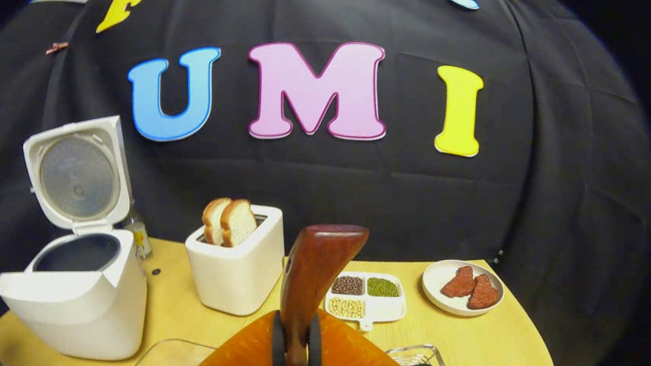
Question: What's the range from the camera to the wooden spoon seen at (315,268)? (in centimetres) Number only.
Answer: 9.2

Question: How far from the camera would you say the spot at (149,268) is? (in centimetres) Number only.
Answer: 46.8

Question: what is distance of the spot at (129,298) to the camera
(in centimetres) Number only.
Answer: 24.7

Question: Looking at this photo, what's the depth of the spot at (272,206)? (in centimetres) Number only.
Answer: 68.5

Question: Answer this for the image: the spot at (467,220) closer to the camera than the spot at (94,146)?
Answer: No.

Question: How long would a straight line from the spot at (467,220) to the wooden spoon seen at (315,268) be? (in centimetres) Number only.
Answer: 77.2

